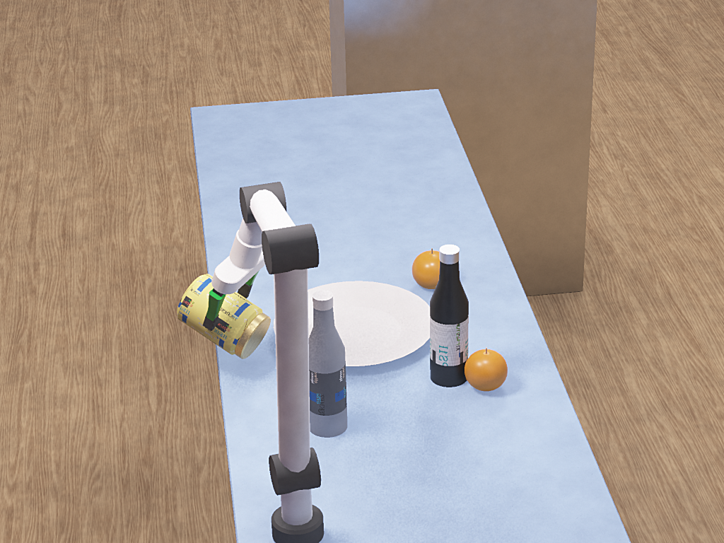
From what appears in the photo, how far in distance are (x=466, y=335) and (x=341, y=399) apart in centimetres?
23.7

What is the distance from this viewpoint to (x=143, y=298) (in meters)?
4.295

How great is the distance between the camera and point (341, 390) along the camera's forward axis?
252.1 centimetres

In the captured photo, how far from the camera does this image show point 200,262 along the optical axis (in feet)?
14.586

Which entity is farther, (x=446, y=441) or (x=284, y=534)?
(x=446, y=441)

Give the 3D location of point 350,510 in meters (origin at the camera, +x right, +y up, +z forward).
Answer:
(-0.016, -0.337, 2.398)

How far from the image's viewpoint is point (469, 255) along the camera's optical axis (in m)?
3.023

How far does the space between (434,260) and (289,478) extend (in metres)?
0.722

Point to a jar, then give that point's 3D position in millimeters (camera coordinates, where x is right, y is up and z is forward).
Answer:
[232,320], at (-200, -76, 2633)

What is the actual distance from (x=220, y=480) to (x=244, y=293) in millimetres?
1026

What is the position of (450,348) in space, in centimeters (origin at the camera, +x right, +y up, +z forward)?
(13.7, -12.0, 262.5)

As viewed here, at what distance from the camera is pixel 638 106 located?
205.90 inches

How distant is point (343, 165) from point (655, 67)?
2.400 m

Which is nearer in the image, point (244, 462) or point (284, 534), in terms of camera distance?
point (284, 534)

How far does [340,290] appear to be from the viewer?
2.895 metres

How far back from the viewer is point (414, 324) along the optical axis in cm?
280.5

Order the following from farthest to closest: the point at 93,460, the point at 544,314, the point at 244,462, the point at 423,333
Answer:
1. the point at 544,314
2. the point at 93,460
3. the point at 423,333
4. the point at 244,462

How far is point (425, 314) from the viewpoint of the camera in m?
2.816
